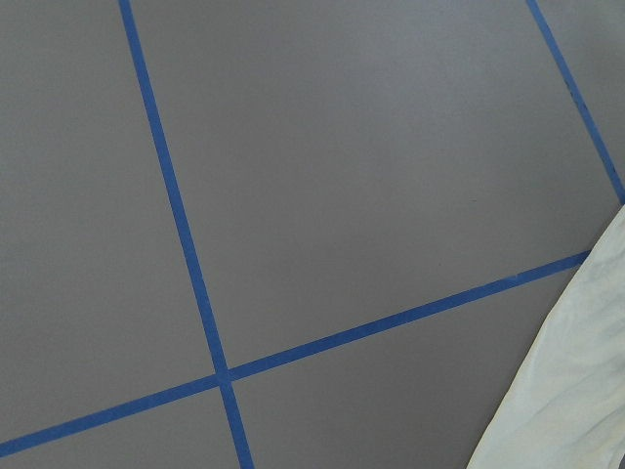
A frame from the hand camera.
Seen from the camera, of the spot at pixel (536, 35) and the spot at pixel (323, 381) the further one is the spot at pixel (536, 35).
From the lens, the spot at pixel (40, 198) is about 38.4 cm away.
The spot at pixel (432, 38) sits 45.1 cm from the camera.
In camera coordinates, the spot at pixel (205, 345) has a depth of 36.9 cm.
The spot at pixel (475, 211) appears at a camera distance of 41.4 cm.
